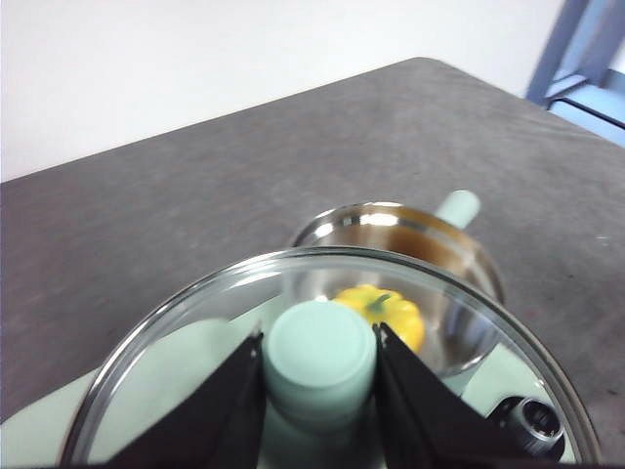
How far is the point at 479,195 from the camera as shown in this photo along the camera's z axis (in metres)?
0.629

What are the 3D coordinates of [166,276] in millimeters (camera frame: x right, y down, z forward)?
(-162, 43, 470)

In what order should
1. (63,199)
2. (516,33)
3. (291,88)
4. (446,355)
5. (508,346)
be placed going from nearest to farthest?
(508,346) < (446,355) < (63,199) < (291,88) < (516,33)

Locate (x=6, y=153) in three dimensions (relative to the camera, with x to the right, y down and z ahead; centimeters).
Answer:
(-37.9, -9.8, 53.7)

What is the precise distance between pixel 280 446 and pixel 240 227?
0.438 m

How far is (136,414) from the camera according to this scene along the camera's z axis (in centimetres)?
14.2

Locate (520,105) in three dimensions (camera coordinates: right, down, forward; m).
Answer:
(0.379, -0.247, 0.846)

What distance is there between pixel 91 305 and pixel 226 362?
1.270 feet

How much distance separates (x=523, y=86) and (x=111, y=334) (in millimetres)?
1445

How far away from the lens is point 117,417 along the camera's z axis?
0.140 meters

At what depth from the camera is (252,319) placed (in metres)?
0.167

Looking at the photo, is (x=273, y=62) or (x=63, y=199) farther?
(x=273, y=62)

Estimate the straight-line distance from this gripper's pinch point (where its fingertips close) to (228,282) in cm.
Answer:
5.1

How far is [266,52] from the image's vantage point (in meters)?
0.703

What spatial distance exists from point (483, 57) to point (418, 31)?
1.075 ft

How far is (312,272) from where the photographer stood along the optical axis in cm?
17.4

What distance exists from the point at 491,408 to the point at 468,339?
0.643 feet

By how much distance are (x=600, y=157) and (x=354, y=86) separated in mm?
436

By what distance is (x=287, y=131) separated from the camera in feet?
2.305

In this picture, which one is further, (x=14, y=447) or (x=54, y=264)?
(x=54, y=264)

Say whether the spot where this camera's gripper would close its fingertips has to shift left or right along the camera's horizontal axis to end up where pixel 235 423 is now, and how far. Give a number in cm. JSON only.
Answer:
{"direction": "left", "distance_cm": 1.7}

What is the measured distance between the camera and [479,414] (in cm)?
8.7

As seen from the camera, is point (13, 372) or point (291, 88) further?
point (291, 88)

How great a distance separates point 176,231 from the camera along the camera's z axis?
520 millimetres

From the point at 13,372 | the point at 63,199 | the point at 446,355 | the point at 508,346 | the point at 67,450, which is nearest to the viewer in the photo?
the point at 67,450

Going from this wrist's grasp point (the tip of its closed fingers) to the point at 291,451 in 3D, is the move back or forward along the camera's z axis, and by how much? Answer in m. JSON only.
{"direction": "back", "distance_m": 0.023}

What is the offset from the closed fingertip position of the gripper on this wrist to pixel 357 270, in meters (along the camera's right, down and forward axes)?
(0.015, -0.013, 0.042)
